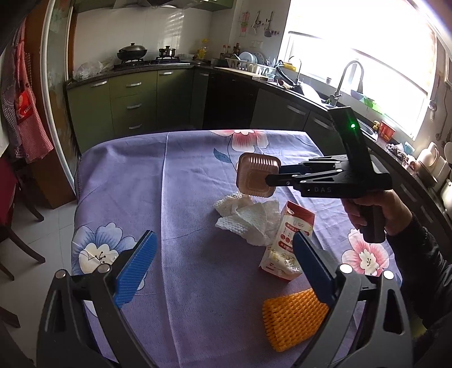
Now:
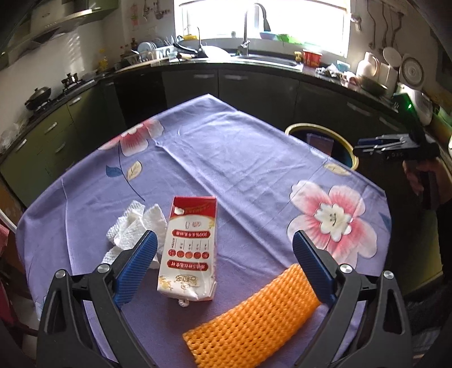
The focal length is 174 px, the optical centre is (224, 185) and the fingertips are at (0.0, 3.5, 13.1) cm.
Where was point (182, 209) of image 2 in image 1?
[292, 211]
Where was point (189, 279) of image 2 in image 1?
[289, 258]
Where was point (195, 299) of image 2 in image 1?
[290, 273]
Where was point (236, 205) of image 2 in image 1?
[317, 225]
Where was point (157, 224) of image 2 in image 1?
[273, 214]
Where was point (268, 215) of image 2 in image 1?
[333, 240]
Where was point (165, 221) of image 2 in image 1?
[279, 213]
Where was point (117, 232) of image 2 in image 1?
[228, 206]
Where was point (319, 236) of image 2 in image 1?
[358, 268]
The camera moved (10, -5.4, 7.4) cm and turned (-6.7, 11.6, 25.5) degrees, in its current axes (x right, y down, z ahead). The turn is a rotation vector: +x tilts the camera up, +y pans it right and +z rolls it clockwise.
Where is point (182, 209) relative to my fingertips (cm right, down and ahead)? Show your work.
Same point in image 1: (292, 211)
Lens distortion: too large to triangulate
Depth: about 19.0 cm
Right of the camera = (x - centre x) * depth / focal length = (182 - 224) * 19.0 / 174 = -4.6 cm
Down from the camera = (y - centre y) * depth / focal length = (209 - 185) * 19.0 / 174 = 2.6 cm
From the fingertips = (right, down, depth) - fingertips = (-4.6, 2.6, 19.0) - (0.0, 3.5, 13.1) = (-4.6, -0.9, 5.9) cm
Is that point where the fingertips would close? no
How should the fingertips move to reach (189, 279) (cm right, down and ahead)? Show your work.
Same point in image 1: (289, 258)
Lens distortion: too large to triangulate
Depth: about 14.2 cm
Right of the camera: about -3.3 cm
Down from the camera: about 8.6 cm
From the fingertips = (right, down, depth) - fingertips = (-3.3, 8.6, 14.2) - (0.0, 3.5, 13.1) = (-3.3, 5.1, 1.1) cm
Is that point where the fingertips would close? no
